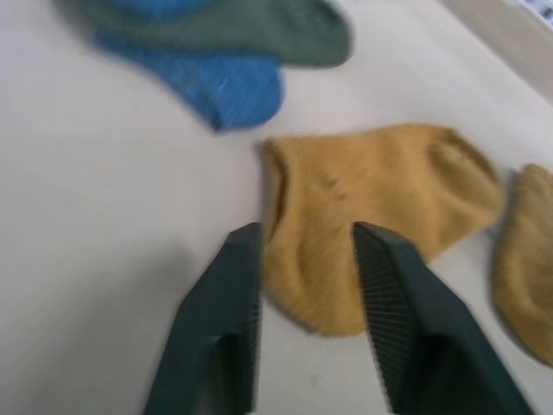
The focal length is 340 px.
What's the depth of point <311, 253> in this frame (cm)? It's 13.3 cm away.
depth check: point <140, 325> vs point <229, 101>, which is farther The more distant is point <229, 101>.
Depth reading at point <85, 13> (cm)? It's 14.0 cm away.
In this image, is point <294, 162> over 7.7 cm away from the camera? Yes.
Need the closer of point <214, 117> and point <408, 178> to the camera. Looks like point <214, 117>.
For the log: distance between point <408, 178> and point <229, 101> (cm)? 10.7 cm or so.
